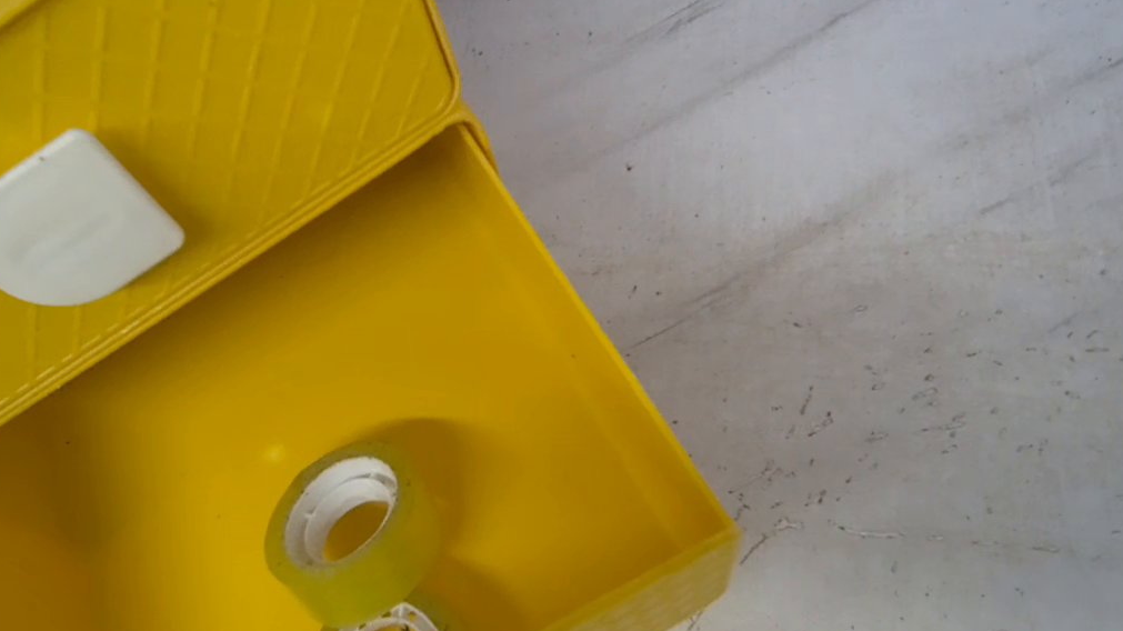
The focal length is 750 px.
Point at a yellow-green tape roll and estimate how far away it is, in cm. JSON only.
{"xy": [359, 583], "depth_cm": 19.9}
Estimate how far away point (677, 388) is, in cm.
31.0
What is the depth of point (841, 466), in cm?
27.9
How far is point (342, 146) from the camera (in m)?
0.185
